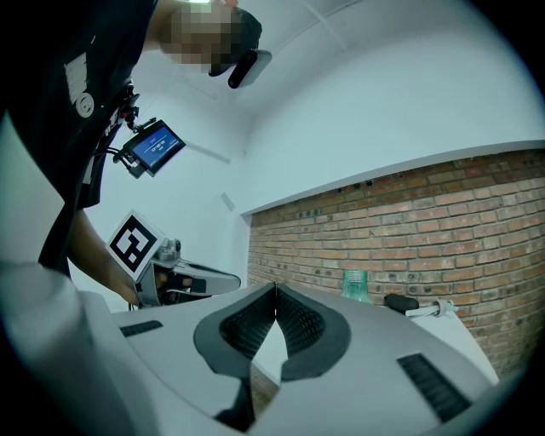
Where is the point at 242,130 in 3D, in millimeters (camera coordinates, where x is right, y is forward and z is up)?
(-508, 1724, 1421)

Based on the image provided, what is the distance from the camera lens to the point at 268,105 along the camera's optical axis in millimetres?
1554

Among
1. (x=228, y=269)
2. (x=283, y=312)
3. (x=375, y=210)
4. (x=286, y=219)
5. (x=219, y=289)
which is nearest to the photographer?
(x=283, y=312)

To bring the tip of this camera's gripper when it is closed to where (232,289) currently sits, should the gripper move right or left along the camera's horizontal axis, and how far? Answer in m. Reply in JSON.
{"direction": "left", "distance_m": 0.055}

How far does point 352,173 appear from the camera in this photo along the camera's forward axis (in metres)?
0.593

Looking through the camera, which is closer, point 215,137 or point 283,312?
point 283,312

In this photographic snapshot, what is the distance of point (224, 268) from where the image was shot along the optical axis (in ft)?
4.471

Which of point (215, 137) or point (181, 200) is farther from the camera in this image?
point (215, 137)

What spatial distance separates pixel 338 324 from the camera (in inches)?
1.99

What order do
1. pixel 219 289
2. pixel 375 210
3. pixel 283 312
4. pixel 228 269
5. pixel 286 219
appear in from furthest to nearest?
1. pixel 228 269
2. pixel 286 219
3. pixel 375 210
4. pixel 219 289
5. pixel 283 312

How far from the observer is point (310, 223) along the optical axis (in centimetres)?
91.0

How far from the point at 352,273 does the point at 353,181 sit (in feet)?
1.894

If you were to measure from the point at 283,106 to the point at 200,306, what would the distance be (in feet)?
6.056

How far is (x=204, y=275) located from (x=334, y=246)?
75.6cm

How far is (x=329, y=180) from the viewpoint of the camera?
0.692 meters

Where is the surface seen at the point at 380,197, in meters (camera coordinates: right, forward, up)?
(0.587, 0.587, 0.135)

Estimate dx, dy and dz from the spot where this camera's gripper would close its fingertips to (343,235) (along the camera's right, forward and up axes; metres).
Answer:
(0.423, 0.609, -0.032)

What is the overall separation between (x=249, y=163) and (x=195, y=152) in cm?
68.6

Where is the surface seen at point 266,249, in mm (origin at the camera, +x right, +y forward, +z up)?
(-75, 1220, -269)

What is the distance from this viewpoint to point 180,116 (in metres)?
1.107

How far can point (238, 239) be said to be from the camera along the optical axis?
1.427m

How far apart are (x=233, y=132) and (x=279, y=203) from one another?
145.0cm

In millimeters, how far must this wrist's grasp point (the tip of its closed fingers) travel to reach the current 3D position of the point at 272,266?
1080

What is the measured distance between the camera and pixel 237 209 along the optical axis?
4.861 ft

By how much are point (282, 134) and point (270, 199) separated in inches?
27.21

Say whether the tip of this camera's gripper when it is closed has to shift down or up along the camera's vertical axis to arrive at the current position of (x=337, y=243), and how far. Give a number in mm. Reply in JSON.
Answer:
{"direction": "down", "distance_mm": 86}

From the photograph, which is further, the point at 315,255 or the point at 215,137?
the point at 215,137
